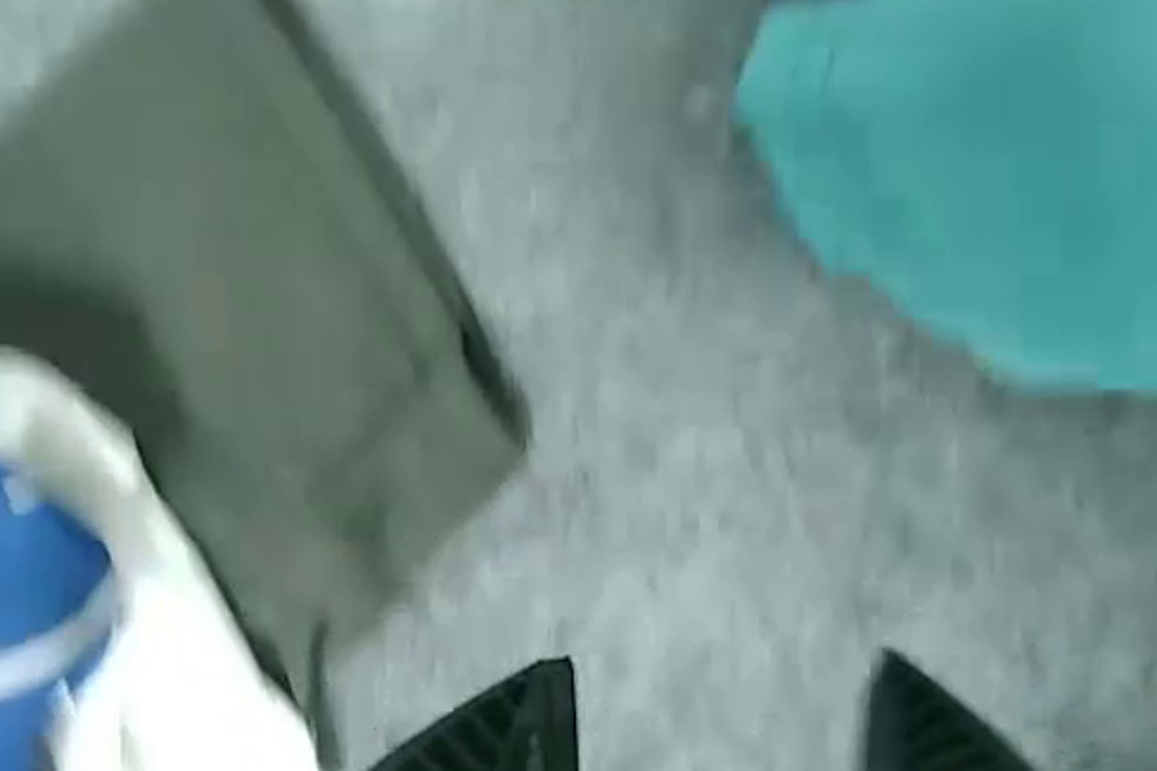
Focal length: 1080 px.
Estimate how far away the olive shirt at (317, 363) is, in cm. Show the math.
Actual size ≈ 10.4 cm
Endpoints: (28, 98), (476, 509)
Size in the image = √((476 − 28)² + (509 − 98)²) = 608 px
Depth = focal length × actual size / size in the image = 1080 × 10.4 / 608 = 18.5 cm
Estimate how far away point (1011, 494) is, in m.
0.20
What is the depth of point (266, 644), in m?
0.21
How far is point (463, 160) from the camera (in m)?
0.19
